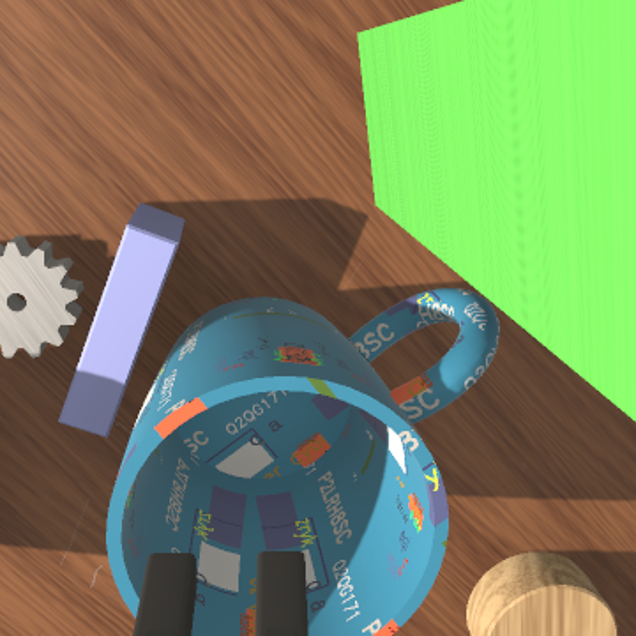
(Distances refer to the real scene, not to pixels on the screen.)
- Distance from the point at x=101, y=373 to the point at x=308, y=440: 8.3 cm
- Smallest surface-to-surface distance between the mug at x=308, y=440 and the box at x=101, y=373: 0.6 cm
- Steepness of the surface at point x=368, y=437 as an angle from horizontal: 85°
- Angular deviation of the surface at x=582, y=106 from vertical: 0°
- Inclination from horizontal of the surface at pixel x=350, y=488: 85°
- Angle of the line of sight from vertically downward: 18°
